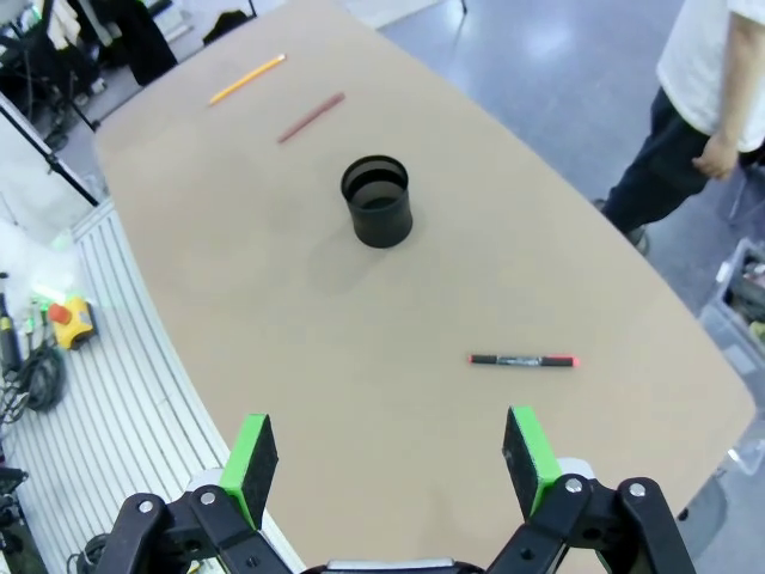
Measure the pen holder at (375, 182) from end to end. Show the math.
Real size ≈ 12.0 cm
Endpoints: (372, 155), (380, 247)
Apparent size = √((380 - 372)² + (247 - 155)²) = 92 px
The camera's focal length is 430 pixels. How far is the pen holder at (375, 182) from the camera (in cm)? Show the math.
Depth = focal length × real size / apparent size = 430 × 12.0 / 92 = 56.1 cm
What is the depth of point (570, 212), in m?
0.570
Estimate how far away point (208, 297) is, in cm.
58.8
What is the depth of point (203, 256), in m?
0.613
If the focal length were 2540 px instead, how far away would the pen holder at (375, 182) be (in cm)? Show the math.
Depth = focal length × real size / apparent size = 2540 × 12.0 / 92 = 331.3 cm
